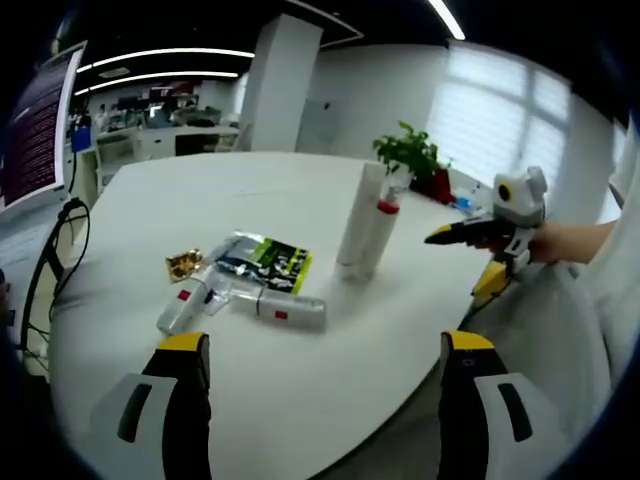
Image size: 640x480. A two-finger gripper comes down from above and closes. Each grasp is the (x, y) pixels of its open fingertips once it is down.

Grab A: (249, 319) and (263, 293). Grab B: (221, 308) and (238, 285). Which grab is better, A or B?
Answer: A

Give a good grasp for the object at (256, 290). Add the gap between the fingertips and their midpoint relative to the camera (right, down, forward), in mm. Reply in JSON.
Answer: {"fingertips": [[277, 335], [291, 292]], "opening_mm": 75, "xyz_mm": [-51, 94, 258]}

